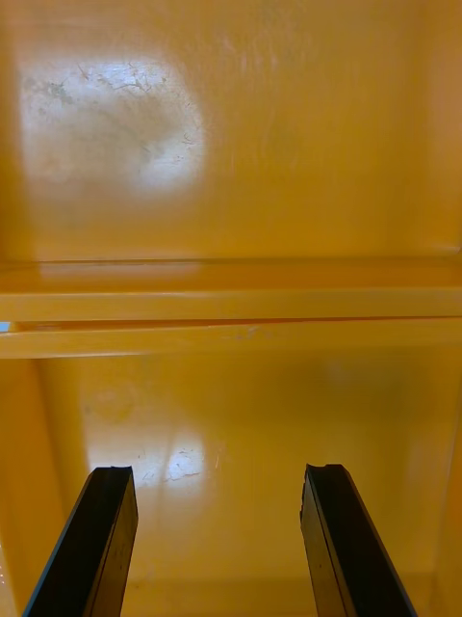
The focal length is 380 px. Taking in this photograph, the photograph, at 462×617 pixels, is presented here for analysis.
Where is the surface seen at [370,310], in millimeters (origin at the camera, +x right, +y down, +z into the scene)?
(73, 6, 186)

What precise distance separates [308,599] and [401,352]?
0.230 meters

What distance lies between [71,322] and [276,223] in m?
0.134

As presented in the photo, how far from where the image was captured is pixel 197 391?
268mm

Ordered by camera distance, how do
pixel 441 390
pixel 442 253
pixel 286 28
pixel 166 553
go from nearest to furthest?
pixel 286 28
pixel 442 253
pixel 441 390
pixel 166 553

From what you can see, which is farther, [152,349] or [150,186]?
[150,186]

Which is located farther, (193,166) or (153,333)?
(193,166)

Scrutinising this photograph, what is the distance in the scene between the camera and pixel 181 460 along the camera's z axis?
282 mm

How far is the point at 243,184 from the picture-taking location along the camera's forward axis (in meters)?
0.233

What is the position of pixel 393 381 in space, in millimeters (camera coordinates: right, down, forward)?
(121, 58, 267)

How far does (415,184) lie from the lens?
233mm

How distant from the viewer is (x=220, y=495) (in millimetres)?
290

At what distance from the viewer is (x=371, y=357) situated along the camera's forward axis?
262 millimetres

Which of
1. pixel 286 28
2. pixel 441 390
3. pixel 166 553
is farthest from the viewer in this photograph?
pixel 166 553

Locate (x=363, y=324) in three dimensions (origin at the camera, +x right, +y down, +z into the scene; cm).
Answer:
(7.0, 1.3, 18.8)

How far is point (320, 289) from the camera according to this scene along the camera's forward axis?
0.184 meters

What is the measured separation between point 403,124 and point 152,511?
1.060 ft

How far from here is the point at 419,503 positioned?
11.58 inches

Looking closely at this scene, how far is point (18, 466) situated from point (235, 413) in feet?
0.488

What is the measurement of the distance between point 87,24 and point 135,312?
0.544 feet

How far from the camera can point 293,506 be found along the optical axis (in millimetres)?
293

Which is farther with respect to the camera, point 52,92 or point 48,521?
point 48,521

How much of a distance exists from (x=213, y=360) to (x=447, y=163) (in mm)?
194
